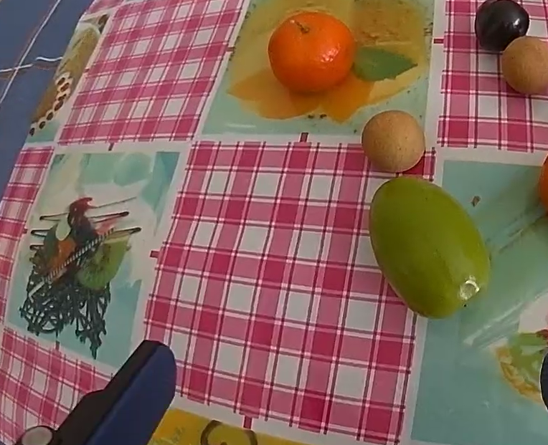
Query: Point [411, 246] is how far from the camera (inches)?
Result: That's 5.4 inches.
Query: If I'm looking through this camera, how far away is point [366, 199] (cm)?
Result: Approximately 18.2 centimeters.
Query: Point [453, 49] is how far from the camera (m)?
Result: 0.191 meters.
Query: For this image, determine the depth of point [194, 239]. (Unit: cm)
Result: It's roughly 20.7 centimeters from the lens.
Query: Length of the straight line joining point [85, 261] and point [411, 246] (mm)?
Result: Approximately 176 millimeters.
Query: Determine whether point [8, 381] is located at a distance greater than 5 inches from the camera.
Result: Yes.
